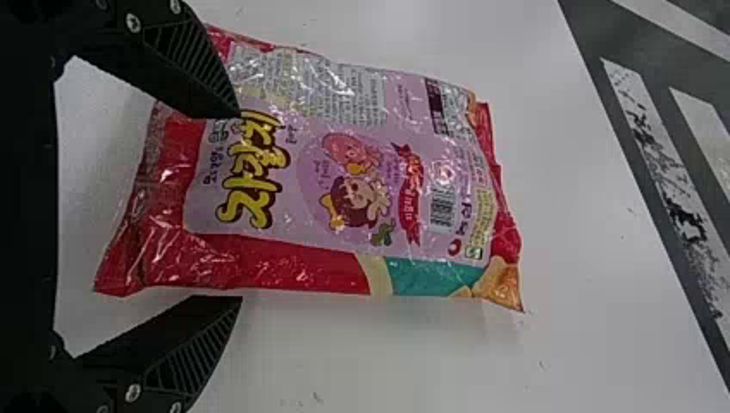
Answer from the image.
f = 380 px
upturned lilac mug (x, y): not in this picture
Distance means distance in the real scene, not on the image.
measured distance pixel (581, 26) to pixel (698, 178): 1210 mm
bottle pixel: bottle not visible
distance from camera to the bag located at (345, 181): 204 mm
